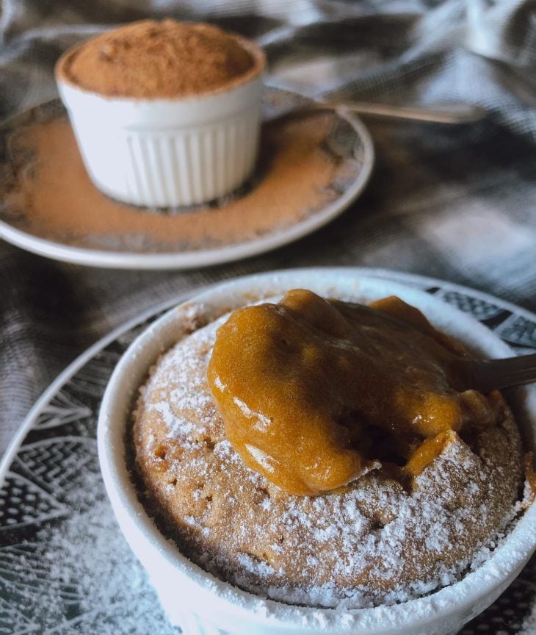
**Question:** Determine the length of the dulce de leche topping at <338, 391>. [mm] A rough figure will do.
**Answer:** 62 mm

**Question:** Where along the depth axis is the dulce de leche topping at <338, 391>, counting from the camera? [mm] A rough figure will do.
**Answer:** 191 mm

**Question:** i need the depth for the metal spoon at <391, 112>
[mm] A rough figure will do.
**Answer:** 436 mm

